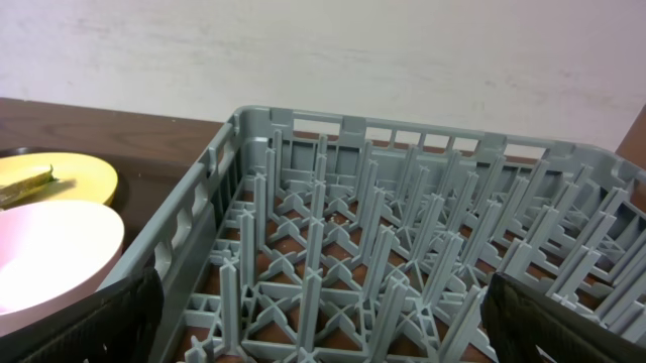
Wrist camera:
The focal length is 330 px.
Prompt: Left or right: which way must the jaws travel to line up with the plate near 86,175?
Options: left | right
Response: left

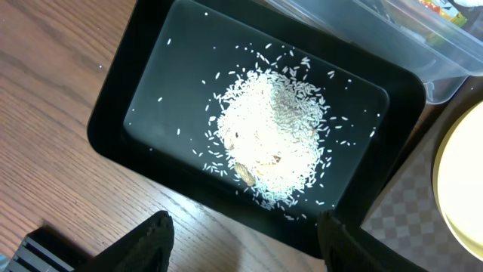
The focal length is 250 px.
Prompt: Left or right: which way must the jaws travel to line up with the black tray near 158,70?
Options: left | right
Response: left

